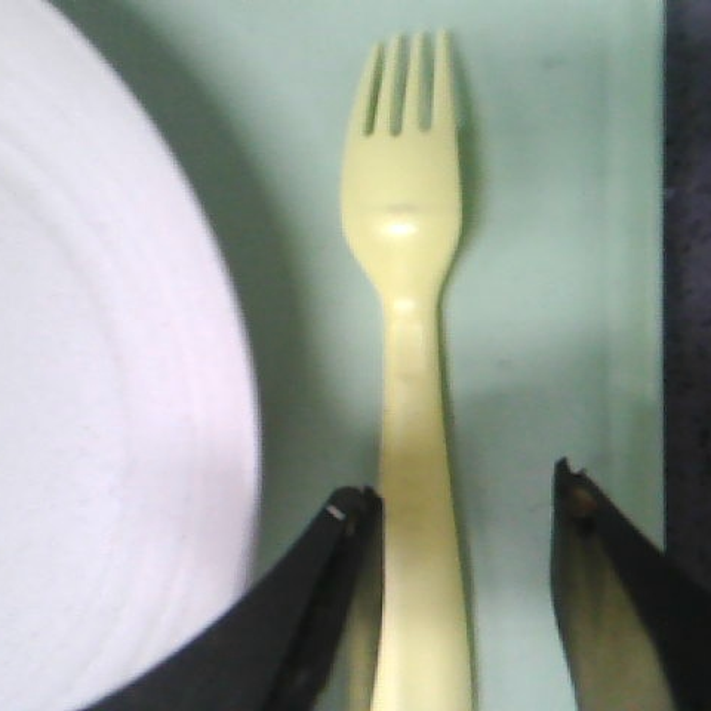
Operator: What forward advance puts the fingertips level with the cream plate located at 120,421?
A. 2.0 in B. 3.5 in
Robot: A
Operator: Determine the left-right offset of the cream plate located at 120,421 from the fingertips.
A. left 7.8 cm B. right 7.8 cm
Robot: A
